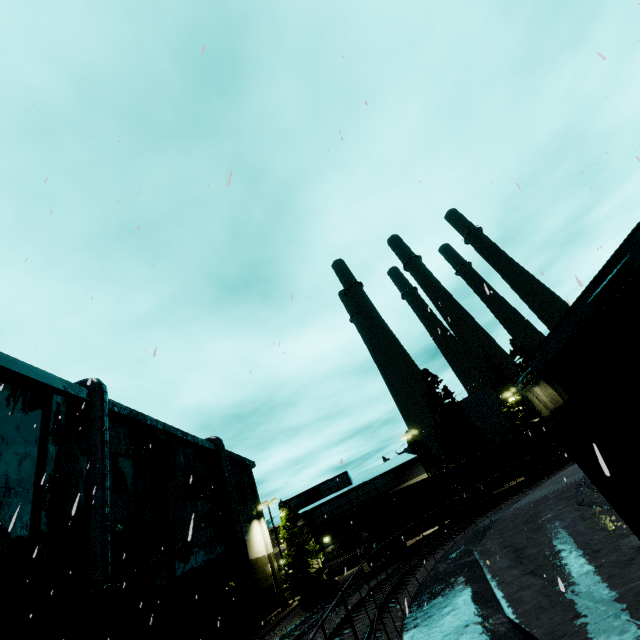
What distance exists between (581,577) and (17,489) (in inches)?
821

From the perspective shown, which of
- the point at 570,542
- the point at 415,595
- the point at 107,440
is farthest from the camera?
the point at 107,440

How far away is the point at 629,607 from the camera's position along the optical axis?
5.43 metres

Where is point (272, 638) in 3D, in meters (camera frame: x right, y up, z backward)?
(-2.90, -19.47, -19.56)

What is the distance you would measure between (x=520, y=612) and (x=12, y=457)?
20133 millimetres

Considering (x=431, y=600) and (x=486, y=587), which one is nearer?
(x=486, y=587)

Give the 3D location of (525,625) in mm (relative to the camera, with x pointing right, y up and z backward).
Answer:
(4159, -6183, -6477)

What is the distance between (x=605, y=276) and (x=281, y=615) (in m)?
35.9

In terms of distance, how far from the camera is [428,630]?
914cm

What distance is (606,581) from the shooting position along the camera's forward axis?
6.60m

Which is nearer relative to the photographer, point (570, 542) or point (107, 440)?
point (570, 542)

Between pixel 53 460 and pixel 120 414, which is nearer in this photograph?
pixel 53 460

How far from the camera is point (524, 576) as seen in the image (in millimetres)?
9016

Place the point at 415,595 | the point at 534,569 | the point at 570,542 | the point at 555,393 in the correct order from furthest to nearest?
the point at 415,595 → the point at 570,542 → the point at 534,569 → the point at 555,393

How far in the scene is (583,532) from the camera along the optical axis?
10.2 m

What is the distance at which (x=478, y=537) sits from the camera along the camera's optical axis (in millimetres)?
19344

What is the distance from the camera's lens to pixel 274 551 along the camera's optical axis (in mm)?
40312

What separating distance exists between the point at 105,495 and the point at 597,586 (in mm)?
19587

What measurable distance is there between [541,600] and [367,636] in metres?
5.66

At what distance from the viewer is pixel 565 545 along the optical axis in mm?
9828

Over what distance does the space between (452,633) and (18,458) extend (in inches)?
742

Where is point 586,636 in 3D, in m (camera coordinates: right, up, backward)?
(4.37, -5.18, -5.24)

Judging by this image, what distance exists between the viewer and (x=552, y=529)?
1221 centimetres
